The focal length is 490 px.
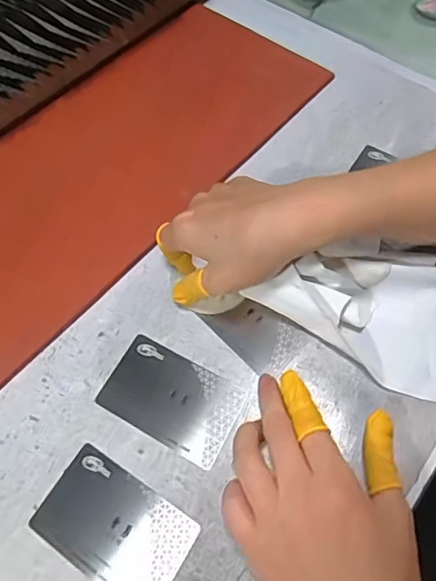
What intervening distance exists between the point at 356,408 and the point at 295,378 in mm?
48

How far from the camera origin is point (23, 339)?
0.39 meters

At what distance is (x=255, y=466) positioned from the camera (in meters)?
0.28

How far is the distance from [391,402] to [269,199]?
5.90 inches

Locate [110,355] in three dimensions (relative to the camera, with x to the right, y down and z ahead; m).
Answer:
(-0.071, 0.041, 0.360)

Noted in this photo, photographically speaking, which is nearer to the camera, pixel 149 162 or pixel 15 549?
pixel 15 549

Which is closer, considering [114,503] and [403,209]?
[403,209]

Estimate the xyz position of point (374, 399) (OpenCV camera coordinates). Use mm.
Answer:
(101, 67, 320)

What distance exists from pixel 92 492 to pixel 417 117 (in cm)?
36.9

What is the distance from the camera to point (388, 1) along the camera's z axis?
465mm

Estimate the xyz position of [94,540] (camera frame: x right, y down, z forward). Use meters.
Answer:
(-0.067, 0.136, 0.319)

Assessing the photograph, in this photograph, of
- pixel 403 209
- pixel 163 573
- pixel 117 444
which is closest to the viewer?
pixel 403 209

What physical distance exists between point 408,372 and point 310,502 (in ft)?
0.35

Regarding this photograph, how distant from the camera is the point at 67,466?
33.7 centimetres

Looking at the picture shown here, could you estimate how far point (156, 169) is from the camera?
405mm

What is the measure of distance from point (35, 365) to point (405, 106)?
0.36m

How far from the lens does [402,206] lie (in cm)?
27.4

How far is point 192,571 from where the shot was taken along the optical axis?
0.30 metres

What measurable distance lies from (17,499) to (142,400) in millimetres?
86

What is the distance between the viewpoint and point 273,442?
288mm

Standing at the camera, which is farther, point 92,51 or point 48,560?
point 92,51

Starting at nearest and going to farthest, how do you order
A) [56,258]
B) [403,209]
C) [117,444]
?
[403,209], [117,444], [56,258]

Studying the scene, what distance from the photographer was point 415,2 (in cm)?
45.8
